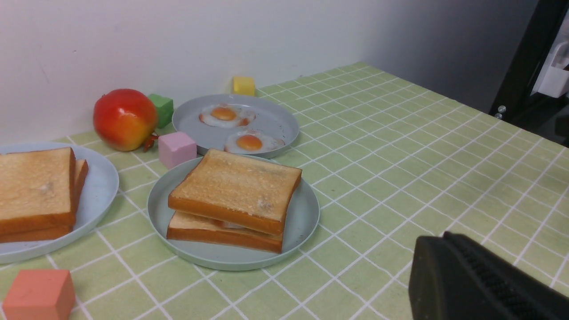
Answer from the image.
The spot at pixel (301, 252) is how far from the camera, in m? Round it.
The camera is 0.41 m from the spot at pixel (301, 252).

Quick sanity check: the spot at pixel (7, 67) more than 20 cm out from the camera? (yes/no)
Yes.

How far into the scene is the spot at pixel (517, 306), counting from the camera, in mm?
Close to 85 mm.

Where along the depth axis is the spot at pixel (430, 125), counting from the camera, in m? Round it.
Around 0.72 m.

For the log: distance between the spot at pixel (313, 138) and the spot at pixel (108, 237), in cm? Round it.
33 cm

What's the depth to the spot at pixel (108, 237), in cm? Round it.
Maybe 40 cm.

